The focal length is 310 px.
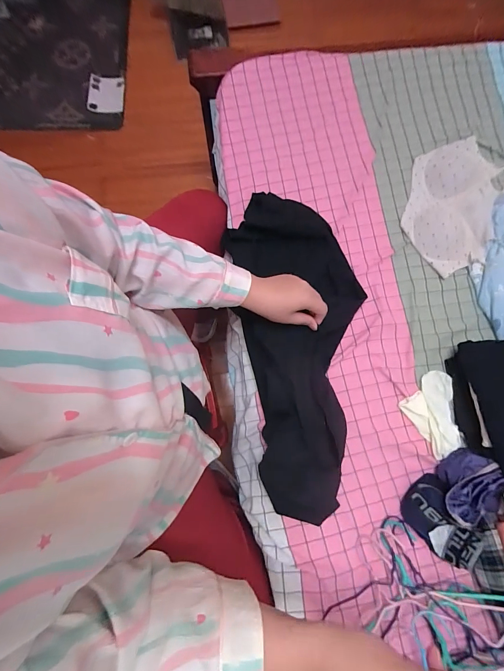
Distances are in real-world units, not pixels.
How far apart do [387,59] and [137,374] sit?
918 millimetres

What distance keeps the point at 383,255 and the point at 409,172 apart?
0.216 meters

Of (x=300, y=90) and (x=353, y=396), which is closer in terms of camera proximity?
(x=353, y=396)

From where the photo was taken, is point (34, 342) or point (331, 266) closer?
point (34, 342)

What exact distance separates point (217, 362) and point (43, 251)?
885 millimetres

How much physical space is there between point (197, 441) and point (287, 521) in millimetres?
254

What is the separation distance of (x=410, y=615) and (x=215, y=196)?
2.900ft

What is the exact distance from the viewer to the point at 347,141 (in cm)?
72.7

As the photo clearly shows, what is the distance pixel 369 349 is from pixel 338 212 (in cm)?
31.3

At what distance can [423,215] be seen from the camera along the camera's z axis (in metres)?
0.677

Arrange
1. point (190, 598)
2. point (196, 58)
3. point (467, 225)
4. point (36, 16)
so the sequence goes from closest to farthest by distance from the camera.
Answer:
point (190, 598), point (467, 225), point (196, 58), point (36, 16)

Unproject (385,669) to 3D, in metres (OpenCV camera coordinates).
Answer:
(0.128, 0.320, 0.298)

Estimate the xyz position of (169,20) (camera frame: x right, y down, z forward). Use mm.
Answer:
(-346, -1323, 1303)

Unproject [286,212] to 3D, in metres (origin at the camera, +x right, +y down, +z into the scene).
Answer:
(0.070, -0.252, 0.638)

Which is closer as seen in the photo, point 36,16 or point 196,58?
point 196,58

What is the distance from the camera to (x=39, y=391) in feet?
0.724

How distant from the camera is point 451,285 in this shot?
66.6 centimetres

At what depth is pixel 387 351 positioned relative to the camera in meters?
0.638

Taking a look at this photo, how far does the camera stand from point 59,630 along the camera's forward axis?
0.820 ft

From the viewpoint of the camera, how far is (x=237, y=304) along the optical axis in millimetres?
483

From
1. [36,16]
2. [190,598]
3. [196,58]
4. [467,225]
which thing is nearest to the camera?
[190,598]

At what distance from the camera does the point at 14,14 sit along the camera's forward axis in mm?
1232

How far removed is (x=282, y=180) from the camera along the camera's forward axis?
69.5cm
